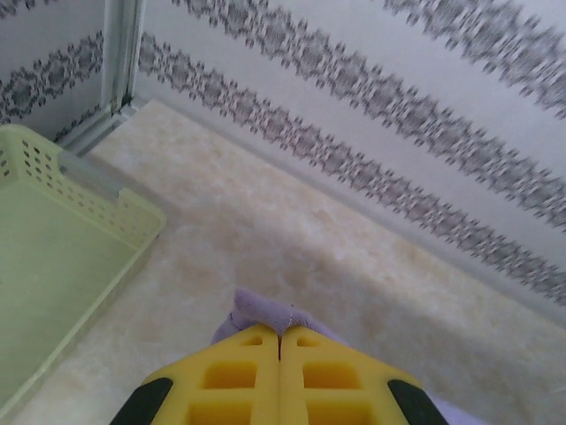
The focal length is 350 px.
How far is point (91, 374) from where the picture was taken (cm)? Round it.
35 centimetres
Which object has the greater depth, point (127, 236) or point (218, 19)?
point (218, 19)
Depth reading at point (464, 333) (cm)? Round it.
58 centimetres
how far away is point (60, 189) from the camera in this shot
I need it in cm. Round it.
42 centimetres
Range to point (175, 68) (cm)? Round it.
57 centimetres
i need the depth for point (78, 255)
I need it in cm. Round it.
40 centimetres
